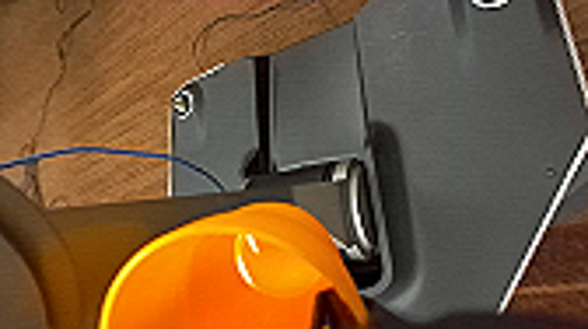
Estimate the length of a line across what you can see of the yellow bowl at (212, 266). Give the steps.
True size ≈ 8.0 cm
Edges: (124, 266), (344, 266)
Size in pixels = 344 - 124 = 220 px
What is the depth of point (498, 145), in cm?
36.0
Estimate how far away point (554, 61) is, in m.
0.343
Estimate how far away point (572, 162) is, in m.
0.320
